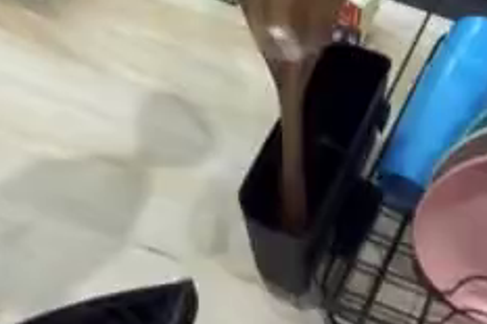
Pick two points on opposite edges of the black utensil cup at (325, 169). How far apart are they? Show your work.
Actual span ≈ 17.6 cm
Endpoints: (263, 282), (386, 58)
Span in pixels = √((386 - 263)² + (282 - 58)²) = 256 px
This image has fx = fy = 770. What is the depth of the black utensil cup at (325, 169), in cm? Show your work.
Depth = focal length × actual span / span in pixels = 770 × 17.6 / 256 = 52.9 cm
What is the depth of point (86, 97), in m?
0.629
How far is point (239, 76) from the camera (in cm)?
65.8
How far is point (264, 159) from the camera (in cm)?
49.4
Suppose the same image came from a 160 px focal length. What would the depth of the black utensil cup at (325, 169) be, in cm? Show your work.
Depth = focal length × actual span / span in pixels = 160 × 17.6 / 256 = 11.0 cm
